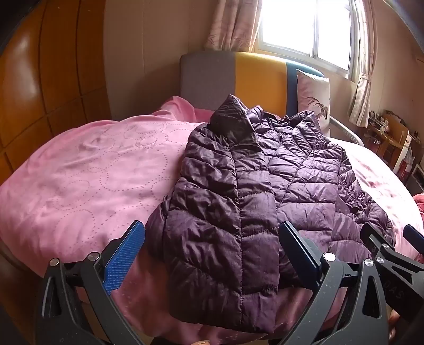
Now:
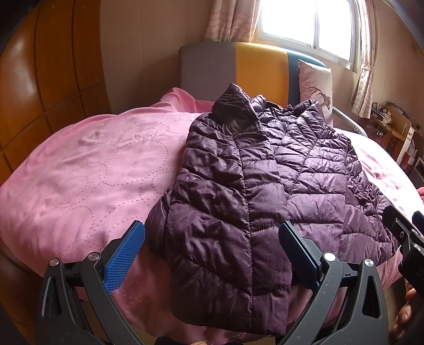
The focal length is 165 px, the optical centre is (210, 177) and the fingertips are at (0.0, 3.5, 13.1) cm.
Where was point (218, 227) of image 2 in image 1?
[212, 232]
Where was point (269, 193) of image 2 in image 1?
[260, 201]
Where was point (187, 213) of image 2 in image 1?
[184, 219]
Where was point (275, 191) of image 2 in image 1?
[266, 200]
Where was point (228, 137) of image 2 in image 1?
[224, 148]
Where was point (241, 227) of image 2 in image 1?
[233, 232]
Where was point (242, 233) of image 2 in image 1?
[234, 238]
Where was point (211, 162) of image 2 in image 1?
[207, 172]
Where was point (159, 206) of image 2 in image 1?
[158, 212]
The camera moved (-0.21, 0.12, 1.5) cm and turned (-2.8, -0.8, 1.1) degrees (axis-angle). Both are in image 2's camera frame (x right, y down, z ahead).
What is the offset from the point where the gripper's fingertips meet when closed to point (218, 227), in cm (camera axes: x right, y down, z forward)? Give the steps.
Same point in image 1: (212, 232)
Lens distortion: small
Without the rotation = (212, 232) rotated by (2.8, 0.8, -1.1) degrees = (215, 223)
Parallax in y = 223 - 227 = -4 px, too small to triangulate
Depth by eye ≈ 14.8 cm
Right of the camera = (x - centre x) * depth / focal length = (218 - 210) * 14.8 / 165 = 0.7 cm
Down from the camera = (y - centre y) * depth / focal length = (227 - 177) * 14.8 / 165 = 4.5 cm
Offset = (right, down, depth) - fingertips = (0.7, 4.5, 14.8) - (0.0, 3.5, 13.1) = (0.7, 1.0, 1.7) cm
If I closed now, would that point be between the fingertips? maybe
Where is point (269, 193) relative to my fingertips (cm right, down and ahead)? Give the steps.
Same point in image 1: (260, 201)
Lens distortion: small
Without the rotation = (260, 201) rotated by (2.8, 0.8, -1.1) degrees = (263, 192)
Parallax in x = 263 - 269 = -6 px, too small to triangulate
Depth by eye ≈ 16.3 cm
Right of the camera ≈ 6.1 cm
Down from the camera ≈ 1.7 cm
Offset = (right, down, depth) - fingertips = (6.1, 1.7, 16.3) - (0.0, 3.5, 13.1) = (6.1, -1.8, 3.2) cm
If I closed now, would that point be between the fingertips? no
